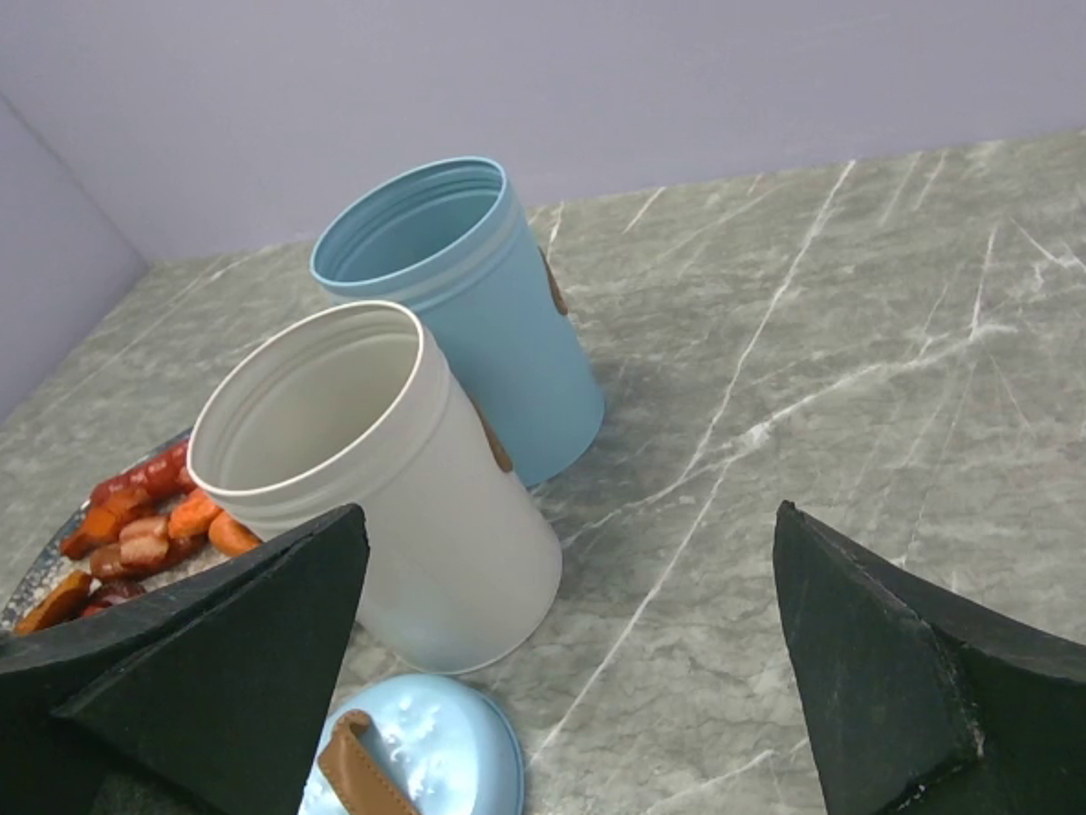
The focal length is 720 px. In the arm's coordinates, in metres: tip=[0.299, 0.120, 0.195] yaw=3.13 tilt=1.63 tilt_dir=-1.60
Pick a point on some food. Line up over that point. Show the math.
Food: at (66, 599)
Where the gripper would land: (738, 800)
Offset right in the image ≈ -0.385 m
Offset up in the image ≈ 0.133 m
Image right, in the arm's axes = (cos(yaw), sin(yaw)) = (cos(3.13), sin(3.13)) = (-1.000, 0.012)
Image up, in the arm's axes = (-sin(yaw), cos(yaw)) = (-0.012, -1.000)
Move = offset right × image right + offset up × image up = -0.385 × (-1.000, 0.012) + 0.133 × (-0.012, -1.000) = (0.383, -0.138) m
New position = tip + move = (0.299, 0.120) + (0.383, -0.138) = (0.682, -0.018) m
Distance to move = √(0.383² + (-0.138)²) = 0.407 m
Lined up before moving (within 0.02 m)? 0.407 ≥ 0.02, so no
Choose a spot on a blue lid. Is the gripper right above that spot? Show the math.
Blue lid: at (440, 737)
Where the gripper would land: (738, 800)
Offset right in the image ≈ -0.118 m
Offset up in the image ≈ 0.028 m
Image right, in the arm's axes = (cos(yaw), sin(yaw)) = (cos(3.13), sin(3.13)) = (-1.000, 0.012)
Image up, in the arm's axes = (-sin(yaw), cos(yaw)) = (-0.012, -1.000)
Move = offset right × image right + offset up × image up = -0.118 × (-1.000, 0.012) + 0.028 × (-0.012, -1.000) = (0.118, -0.029) m
New position = tip + move = (0.299, 0.120) + (0.118, -0.029) = (0.417, 0.091) m
Distance to move = √(0.118² + (-0.029)²) = 0.122 m
Lined up (within 0.02 m)? 0.122 ≥ 0.02, so no
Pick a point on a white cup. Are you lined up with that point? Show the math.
White cup: at (347, 411)
Where the gripper would land: (738, 800)
Offset right in the image ≈ -0.145 m
Offset up in the image ≈ 0.152 m
Image right, in the arm's axes = (cos(yaw), sin(yaw)) = (cos(3.13), sin(3.13)) = (-1.000, 0.012)
Image up, in the arm's axes = (-sin(yaw), cos(yaw)) = (-0.012, -1.000)
Move = offset right × image right + offset up × image up = -0.145 × (-1.000, 0.012) + 0.152 × (-0.012, -1.000) = (0.143, -0.154) m
New position = tip + move = (0.299, 0.120) + (0.143, -0.154) = (0.442, -0.034) m
Distance to move = √(0.143² + (-0.154)²) = 0.210 m
Lined up (within 0.02 m)? 0.210 ≥ 0.02, so no
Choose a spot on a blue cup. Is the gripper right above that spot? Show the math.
Blue cup: at (469, 284)
Where the gripper would land: (738, 800)
Offset right in the image ≈ -0.074 m
Offset up in the image ≈ 0.190 m
Image right, in the arm's axes = (cos(yaw), sin(yaw)) = (cos(3.13), sin(3.13)) = (-1.000, 0.012)
Image up, in the arm's axes = (-sin(yaw), cos(yaw)) = (-0.012, -1.000)
Move = offset right × image right + offset up × image up = -0.074 × (-1.000, 0.012) + 0.190 × (-0.012, -1.000) = (0.072, -0.191) m
New position = tip + move = (0.299, 0.120) + (0.072, -0.191) = (0.371, -0.071) m
Distance to move = √(0.072² + (-0.191)²) = 0.204 m
Lined up (within 0.02 m)? 0.204 ≥ 0.02, so no
